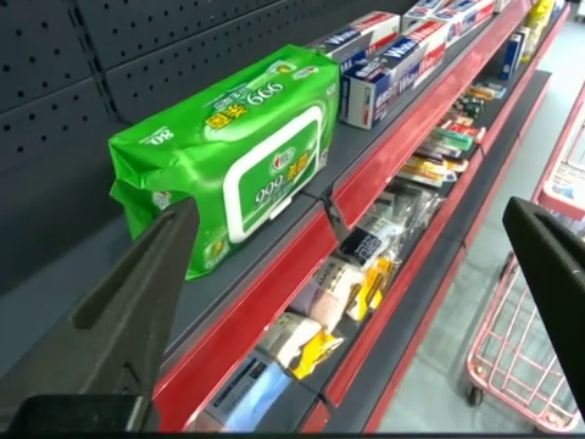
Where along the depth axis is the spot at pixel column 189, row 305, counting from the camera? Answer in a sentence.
The spot at pixel column 189, row 305 sits 29.6 centimetres from the camera.
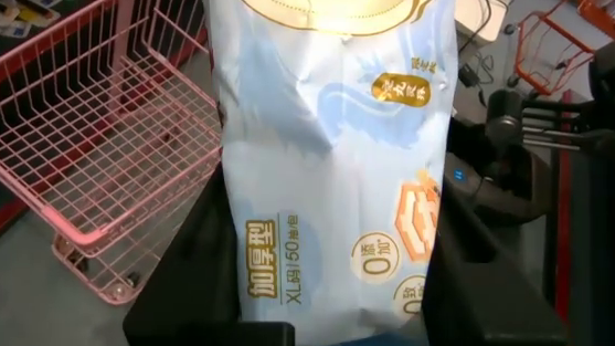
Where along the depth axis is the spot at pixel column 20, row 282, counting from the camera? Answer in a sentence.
The spot at pixel column 20, row 282 sits 100.5 centimetres from the camera.
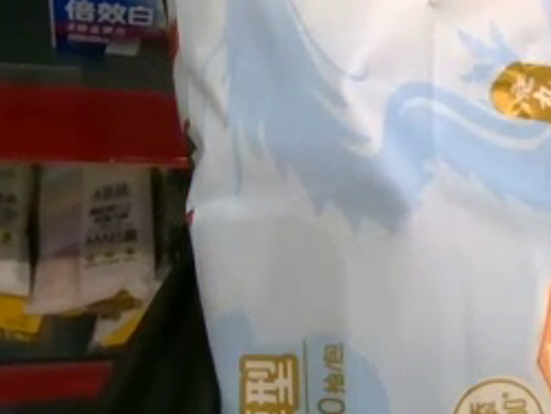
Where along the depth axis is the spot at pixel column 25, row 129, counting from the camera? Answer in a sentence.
The spot at pixel column 25, row 129 sits 36.7 centimetres from the camera.
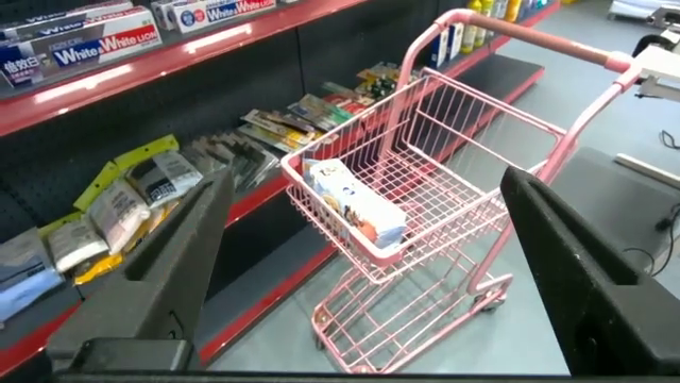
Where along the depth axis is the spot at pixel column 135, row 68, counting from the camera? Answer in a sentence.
The spot at pixel column 135, row 68 sits 60.5 centimetres from the camera.
